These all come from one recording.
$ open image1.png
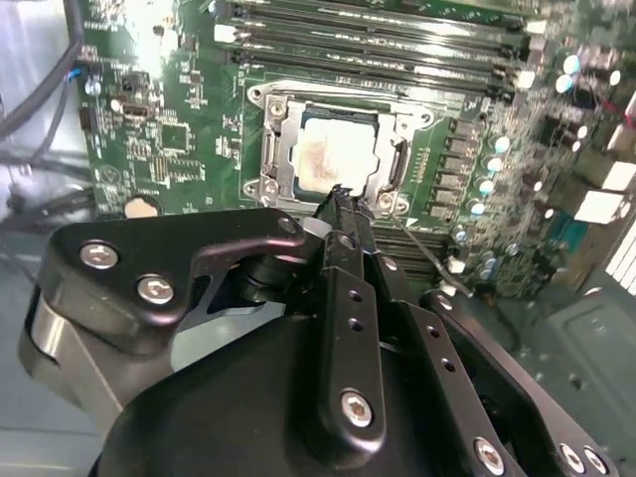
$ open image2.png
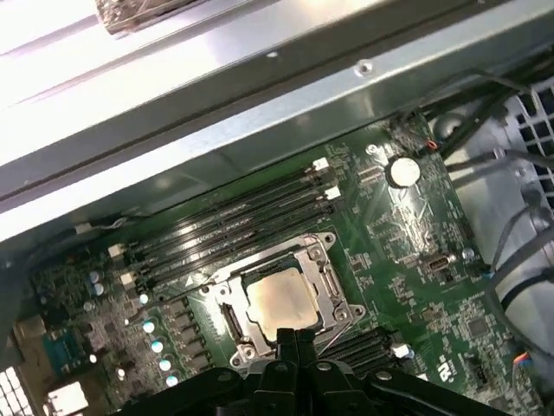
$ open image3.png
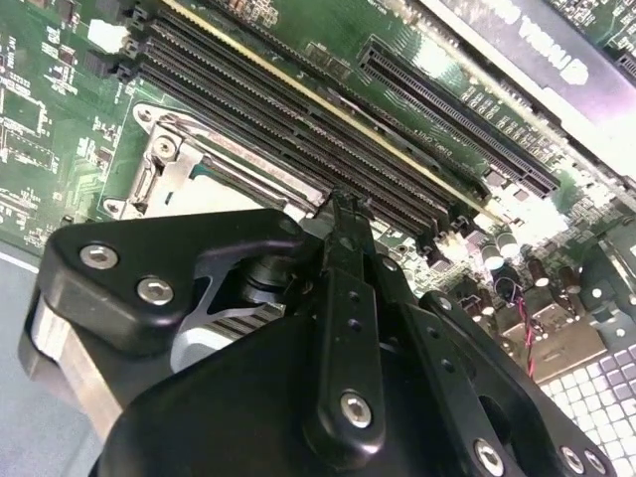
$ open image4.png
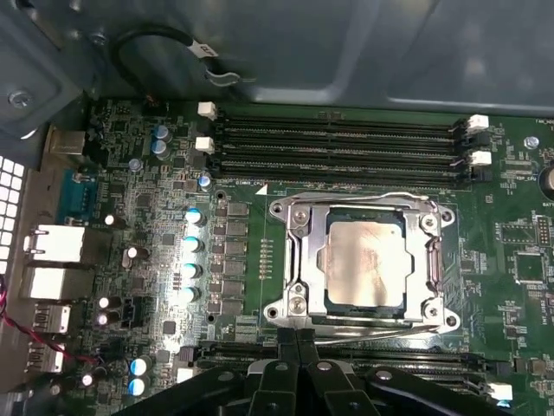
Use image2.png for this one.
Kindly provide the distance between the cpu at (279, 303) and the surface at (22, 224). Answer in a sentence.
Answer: The direct distance between the cpu at (279, 303) and the surface at (22, 224) works out to 16.9cm.
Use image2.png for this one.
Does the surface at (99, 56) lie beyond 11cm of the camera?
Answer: Yes.
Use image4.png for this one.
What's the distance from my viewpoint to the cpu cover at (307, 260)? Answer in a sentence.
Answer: From the look of it, the cpu cover at (307, 260) is 18.0cm from the camera.
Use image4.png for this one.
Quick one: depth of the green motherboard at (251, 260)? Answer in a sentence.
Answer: From the look of it, the green motherboard at (251, 260) is 18.4cm from the camera.
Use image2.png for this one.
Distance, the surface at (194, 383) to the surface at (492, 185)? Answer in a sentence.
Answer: The distance of the surface at (194, 383) from the surface at (492, 185) is about 25.1cm.
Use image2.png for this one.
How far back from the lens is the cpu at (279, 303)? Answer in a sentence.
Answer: The distance from the camera to the cpu at (279, 303) comes out to 23.4cm.
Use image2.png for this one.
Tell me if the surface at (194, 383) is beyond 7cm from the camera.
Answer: Yes.
